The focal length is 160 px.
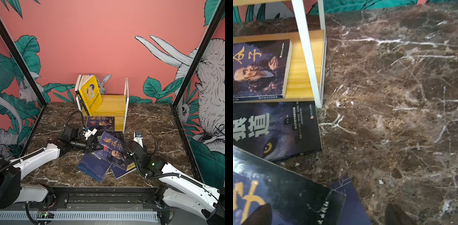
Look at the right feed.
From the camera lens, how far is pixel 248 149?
0.277 metres

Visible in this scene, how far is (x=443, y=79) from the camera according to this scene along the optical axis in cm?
37.7

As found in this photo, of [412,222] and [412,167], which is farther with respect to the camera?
[412,167]

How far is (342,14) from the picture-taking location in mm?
510

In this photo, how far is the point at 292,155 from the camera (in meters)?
0.277

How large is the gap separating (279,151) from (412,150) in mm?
239

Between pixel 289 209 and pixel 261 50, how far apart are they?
341 mm

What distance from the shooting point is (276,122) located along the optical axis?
1.002ft

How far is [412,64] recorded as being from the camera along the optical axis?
0.399 metres

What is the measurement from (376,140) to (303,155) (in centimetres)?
13.9

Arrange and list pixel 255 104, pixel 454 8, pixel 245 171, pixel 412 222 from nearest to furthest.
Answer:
pixel 412 222
pixel 245 171
pixel 255 104
pixel 454 8

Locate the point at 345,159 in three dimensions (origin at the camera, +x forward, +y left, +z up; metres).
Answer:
(0.286, 0.002, -0.081)

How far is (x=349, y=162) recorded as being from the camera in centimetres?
28.3

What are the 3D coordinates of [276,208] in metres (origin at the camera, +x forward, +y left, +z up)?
(0.132, 0.063, -0.081)

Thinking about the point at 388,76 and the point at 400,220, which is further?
the point at 388,76

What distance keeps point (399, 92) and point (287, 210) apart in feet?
1.005

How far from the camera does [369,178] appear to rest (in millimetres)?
270

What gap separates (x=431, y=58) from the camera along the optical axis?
408 mm

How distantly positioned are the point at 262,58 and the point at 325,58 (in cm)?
14.6

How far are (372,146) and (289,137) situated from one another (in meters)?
0.157

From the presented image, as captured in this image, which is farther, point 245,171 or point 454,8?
point 454,8

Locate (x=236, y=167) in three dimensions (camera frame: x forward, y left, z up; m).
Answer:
(0.127, 0.096, -0.046)

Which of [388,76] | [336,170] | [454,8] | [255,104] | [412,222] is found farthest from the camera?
[454,8]
